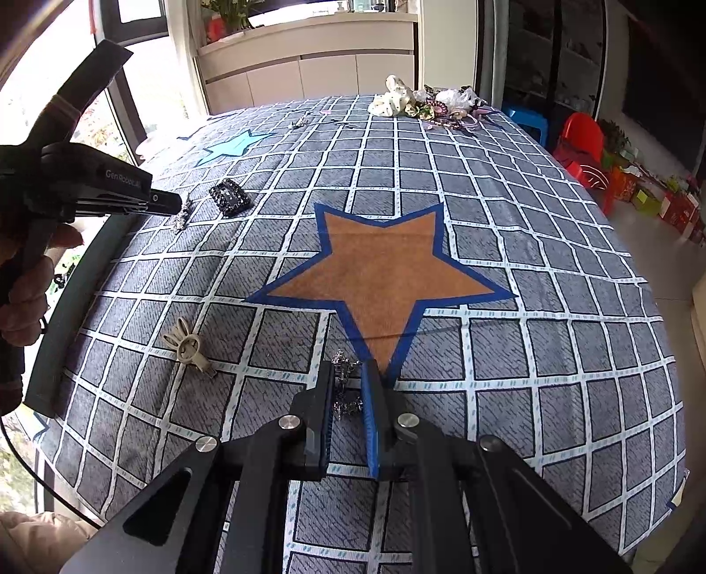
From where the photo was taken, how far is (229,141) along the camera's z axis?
0.359 m

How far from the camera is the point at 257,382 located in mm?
130

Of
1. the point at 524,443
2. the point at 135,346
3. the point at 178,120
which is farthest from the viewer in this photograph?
the point at 178,120

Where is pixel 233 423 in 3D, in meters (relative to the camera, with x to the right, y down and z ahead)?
(-0.056, 0.060, 0.117)

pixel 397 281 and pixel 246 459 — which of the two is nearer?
pixel 246 459

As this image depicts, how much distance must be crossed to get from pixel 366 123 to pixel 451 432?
40.0 cm

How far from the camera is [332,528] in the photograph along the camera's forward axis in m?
0.088

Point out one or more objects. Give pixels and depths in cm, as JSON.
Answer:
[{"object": "beige bunny hair clip", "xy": [188, 346], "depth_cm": 14.1}]

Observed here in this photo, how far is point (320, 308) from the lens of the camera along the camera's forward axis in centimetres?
15.4

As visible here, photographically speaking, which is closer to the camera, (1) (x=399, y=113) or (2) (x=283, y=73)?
(1) (x=399, y=113)

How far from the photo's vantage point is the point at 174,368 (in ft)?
0.448

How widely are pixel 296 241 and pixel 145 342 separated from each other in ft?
0.430

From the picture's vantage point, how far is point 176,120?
1.065 metres

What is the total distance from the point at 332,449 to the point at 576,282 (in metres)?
0.201

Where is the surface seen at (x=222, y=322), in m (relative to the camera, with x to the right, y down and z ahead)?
(-0.074, 0.013, 0.152)

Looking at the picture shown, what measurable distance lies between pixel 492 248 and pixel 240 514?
0.658ft

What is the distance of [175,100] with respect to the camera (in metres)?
0.987

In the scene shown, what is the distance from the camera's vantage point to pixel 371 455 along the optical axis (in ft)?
0.227
